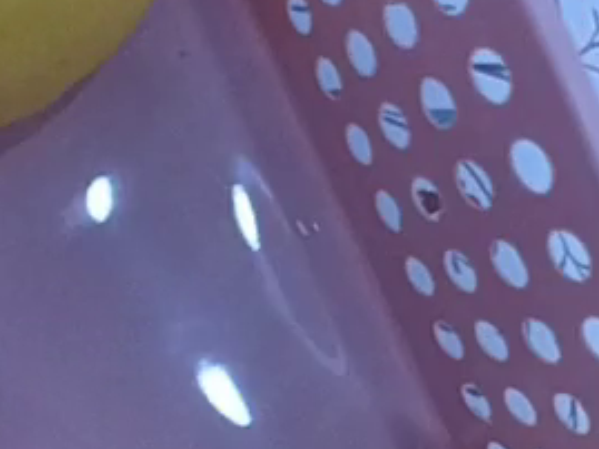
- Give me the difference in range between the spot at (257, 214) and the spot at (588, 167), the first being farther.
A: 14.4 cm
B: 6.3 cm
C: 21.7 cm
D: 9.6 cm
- B
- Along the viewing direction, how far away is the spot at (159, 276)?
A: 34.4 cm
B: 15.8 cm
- B
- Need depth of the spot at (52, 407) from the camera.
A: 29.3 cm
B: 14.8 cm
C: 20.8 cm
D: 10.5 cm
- B
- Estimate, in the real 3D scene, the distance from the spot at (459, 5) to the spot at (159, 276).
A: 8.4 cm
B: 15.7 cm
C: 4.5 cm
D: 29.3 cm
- A
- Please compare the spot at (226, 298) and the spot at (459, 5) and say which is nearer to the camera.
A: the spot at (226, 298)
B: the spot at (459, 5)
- B
